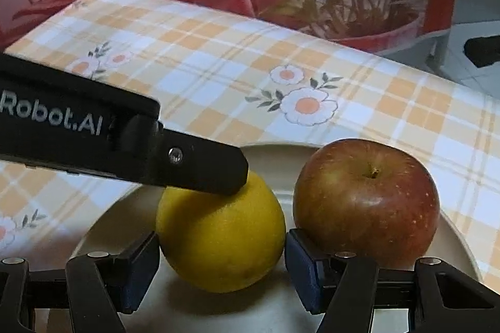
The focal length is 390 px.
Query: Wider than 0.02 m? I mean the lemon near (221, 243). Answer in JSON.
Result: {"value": true}
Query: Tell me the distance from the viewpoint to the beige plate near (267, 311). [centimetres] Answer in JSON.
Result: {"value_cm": 17.1}
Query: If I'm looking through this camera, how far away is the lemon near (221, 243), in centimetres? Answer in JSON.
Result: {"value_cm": 12.6}
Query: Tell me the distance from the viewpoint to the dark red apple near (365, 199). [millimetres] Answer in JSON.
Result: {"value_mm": 143}
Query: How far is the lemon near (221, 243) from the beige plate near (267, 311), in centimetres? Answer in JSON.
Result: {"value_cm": 6.8}
